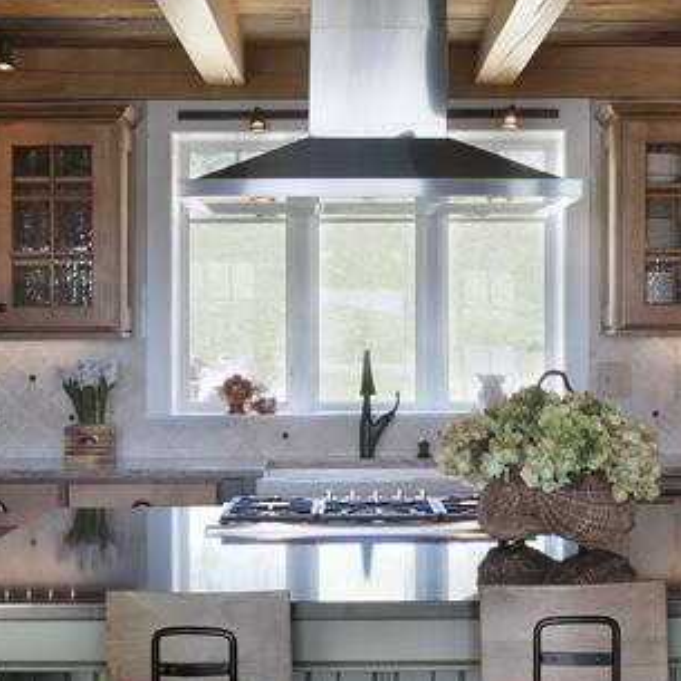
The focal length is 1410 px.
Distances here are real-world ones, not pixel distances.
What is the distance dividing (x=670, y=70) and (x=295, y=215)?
163 cm

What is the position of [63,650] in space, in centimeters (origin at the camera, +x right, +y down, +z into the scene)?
(-50, 56, 255)

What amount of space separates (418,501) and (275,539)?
2.22 feet

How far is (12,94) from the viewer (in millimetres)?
5681

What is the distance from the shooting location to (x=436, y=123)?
404cm

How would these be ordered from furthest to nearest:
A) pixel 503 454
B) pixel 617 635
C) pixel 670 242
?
pixel 670 242 → pixel 503 454 → pixel 617 635

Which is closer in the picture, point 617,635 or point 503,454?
point 617,635

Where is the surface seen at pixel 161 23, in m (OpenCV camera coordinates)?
(-0.67, -1.20, 5.35)

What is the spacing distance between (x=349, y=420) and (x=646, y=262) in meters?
1.36

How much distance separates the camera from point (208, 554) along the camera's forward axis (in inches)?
117

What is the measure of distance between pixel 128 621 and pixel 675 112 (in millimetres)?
3811

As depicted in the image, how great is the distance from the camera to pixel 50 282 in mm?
5522

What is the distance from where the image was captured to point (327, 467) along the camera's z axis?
5402 millimetres

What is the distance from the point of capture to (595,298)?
18.9 ft

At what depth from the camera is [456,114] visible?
5766mm

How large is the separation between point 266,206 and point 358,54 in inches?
75.2

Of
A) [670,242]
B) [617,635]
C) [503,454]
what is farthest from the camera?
[670,242]

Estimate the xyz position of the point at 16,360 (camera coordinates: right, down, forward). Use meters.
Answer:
(-1.33, 0.08, 5.86)

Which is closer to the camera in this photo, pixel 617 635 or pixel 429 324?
pixel 617 635

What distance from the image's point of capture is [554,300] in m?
5.90

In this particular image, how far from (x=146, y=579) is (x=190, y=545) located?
0.43m

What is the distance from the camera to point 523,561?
2822 millimetres

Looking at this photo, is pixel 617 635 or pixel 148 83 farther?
pixel 148 83
